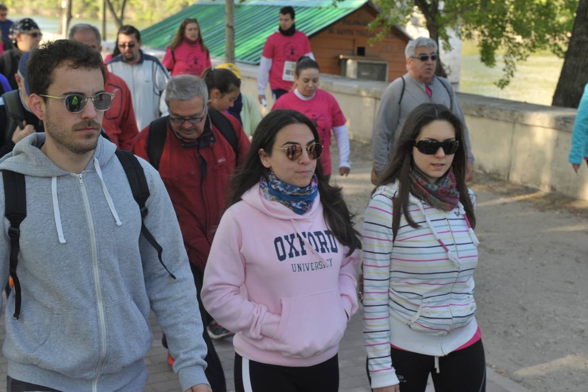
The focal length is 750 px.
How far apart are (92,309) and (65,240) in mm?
255

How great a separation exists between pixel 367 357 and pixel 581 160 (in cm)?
495

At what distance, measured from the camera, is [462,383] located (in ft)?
10.7

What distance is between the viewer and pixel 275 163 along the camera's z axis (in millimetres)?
3279

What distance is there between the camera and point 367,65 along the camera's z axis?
21688 mm

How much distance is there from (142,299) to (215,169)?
5.98 feet

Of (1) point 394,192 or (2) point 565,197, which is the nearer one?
(1) point 394,192

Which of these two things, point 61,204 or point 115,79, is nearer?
point 61,204

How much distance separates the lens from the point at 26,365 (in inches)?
101

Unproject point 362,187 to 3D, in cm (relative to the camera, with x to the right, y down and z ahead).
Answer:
(99, -12, 1083)

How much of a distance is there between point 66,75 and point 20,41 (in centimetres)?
534

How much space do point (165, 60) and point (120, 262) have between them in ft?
27.3

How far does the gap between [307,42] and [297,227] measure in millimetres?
8717

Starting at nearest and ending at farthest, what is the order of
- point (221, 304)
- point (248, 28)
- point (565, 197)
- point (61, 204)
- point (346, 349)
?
point (61, 204), point (221, 304), point (346, 349), point (565, 197), point (248, 28)

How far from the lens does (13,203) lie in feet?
8.00

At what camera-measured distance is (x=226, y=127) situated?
468 cm

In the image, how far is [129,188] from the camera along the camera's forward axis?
2678 millimetres

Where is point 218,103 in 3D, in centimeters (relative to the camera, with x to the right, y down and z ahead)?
(-59, -72, 582)

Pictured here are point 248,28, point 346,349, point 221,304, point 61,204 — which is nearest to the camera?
point 61,204

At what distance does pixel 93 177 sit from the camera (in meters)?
2.60

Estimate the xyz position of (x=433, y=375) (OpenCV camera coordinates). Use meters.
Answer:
(0.62, 0.80, 3.34)

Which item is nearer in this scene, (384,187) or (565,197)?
(384,187)

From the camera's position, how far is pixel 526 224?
8812 millimetres
